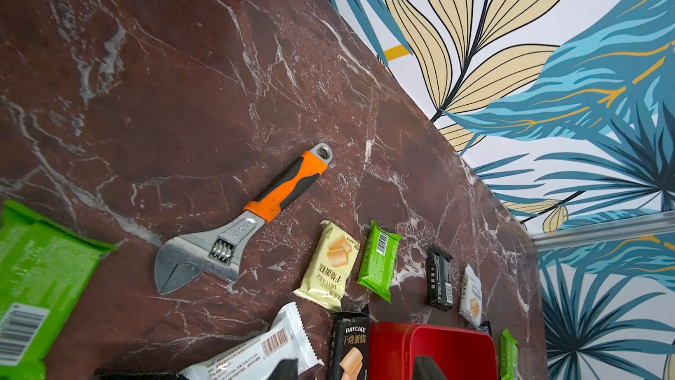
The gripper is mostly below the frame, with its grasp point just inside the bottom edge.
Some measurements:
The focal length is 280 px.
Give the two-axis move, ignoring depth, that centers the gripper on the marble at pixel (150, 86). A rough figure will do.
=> left: 6 inches, up: 3 inches
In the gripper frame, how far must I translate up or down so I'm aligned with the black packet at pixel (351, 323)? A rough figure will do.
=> down: 5 inches
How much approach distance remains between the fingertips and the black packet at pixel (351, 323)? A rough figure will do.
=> approx. 5 inches
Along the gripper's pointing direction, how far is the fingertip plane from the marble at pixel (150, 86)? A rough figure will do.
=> approx. 7 inches
